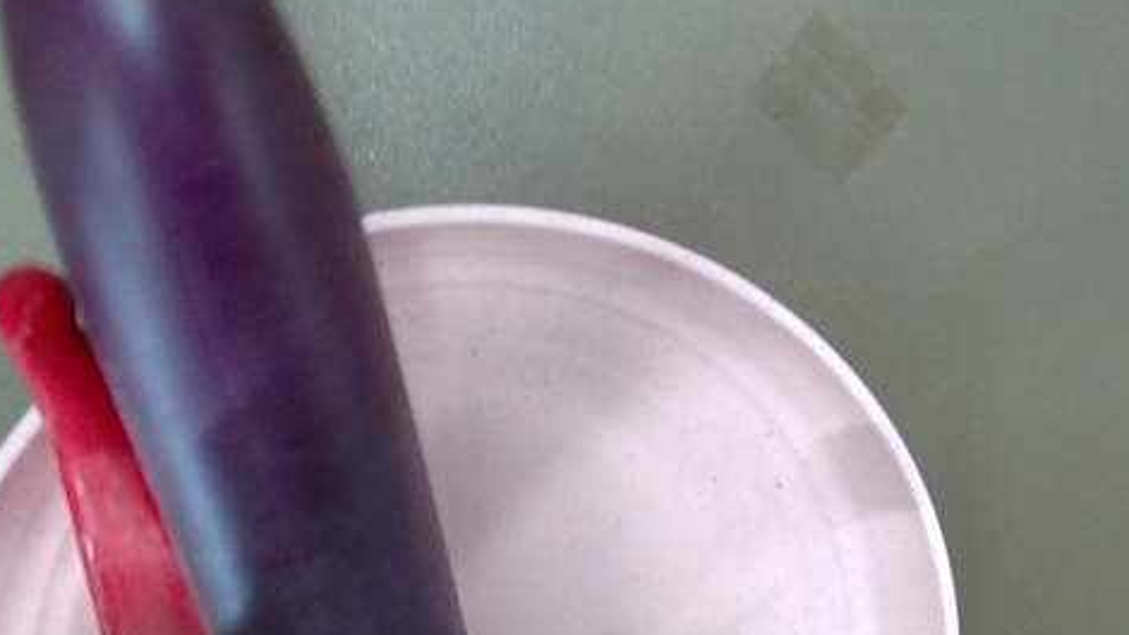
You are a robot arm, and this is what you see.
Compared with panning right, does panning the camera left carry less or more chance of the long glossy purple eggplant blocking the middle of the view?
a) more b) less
a)
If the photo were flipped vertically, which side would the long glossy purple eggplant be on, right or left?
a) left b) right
a)
